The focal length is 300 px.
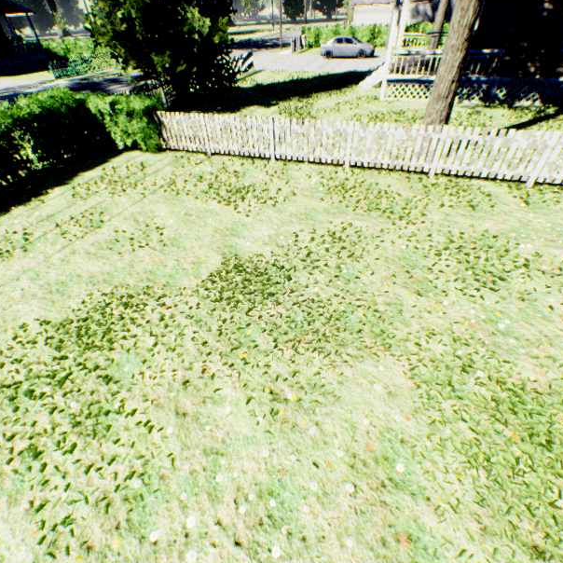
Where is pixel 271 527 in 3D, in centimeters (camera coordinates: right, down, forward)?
(-10, 256, 306)

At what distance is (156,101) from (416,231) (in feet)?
31.9

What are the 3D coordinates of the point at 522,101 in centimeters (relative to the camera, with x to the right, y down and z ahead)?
(1136, -850, 1444)

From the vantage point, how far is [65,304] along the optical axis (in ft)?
18.4

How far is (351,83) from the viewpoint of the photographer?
1987cm

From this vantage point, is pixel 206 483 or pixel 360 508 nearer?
pixel 360 508

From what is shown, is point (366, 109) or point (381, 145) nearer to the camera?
point (381, 145)

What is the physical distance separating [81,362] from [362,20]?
57.1 m

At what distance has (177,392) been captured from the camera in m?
4.20

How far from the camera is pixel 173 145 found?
11.3m

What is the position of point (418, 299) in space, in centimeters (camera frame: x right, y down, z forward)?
(246, 33, 539)

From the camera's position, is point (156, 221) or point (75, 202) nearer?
point (156, 221)

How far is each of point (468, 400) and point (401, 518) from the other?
5.84ft

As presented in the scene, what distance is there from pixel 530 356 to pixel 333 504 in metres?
3.59

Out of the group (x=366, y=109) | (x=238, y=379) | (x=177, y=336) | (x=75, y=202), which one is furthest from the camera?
(x=366, y=109)

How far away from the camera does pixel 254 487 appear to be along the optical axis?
10.9 ft

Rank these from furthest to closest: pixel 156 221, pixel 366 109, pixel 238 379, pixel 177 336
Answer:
pixel 366 109, pixel 156 221, pixel 177 336, pixel 238 379

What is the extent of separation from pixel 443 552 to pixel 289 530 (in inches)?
59.3

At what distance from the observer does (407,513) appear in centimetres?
312

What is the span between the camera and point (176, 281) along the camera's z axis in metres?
5.99

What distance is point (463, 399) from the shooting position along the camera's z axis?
4011 mm

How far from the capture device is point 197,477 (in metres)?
3.41

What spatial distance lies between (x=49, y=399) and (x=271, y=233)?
16.8 ft
